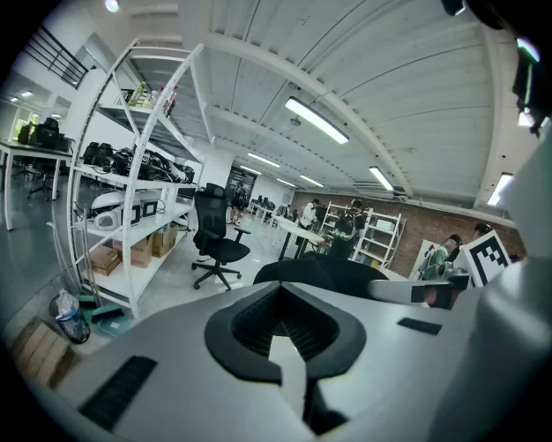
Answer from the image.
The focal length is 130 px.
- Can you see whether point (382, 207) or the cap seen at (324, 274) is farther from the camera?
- Point (382, 207) is further away.
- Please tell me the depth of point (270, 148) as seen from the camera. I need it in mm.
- 4059 mm or so.
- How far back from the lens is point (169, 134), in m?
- Approximately 0.765 m.
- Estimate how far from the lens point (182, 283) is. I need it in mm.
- Around 1264 mm.
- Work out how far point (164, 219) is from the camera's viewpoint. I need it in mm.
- Depth: 1228 mm.
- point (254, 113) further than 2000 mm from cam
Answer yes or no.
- yes
